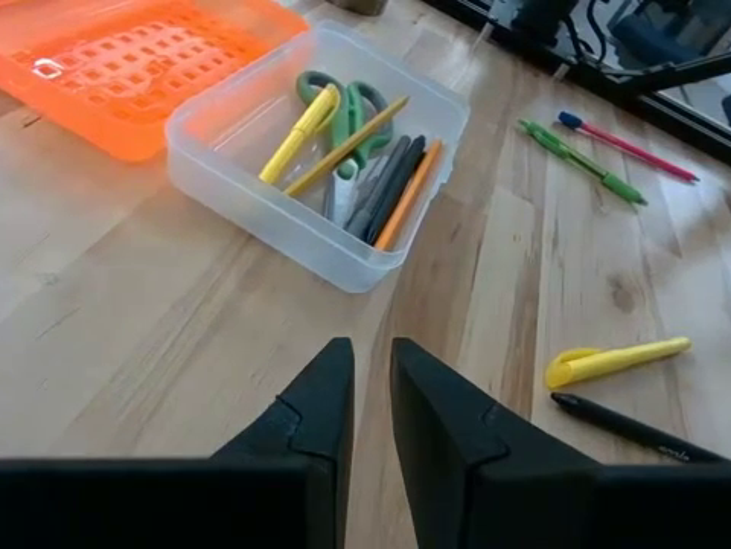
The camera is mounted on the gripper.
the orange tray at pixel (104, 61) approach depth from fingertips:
24 centimeters
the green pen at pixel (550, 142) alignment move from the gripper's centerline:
Right 20 centimeters, up 2 centimeters
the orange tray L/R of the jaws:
Left
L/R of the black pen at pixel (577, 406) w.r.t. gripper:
Right
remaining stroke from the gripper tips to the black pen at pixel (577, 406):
12 centimeters
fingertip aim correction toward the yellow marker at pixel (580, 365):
Right 13 centimeters, down 8 centimeters
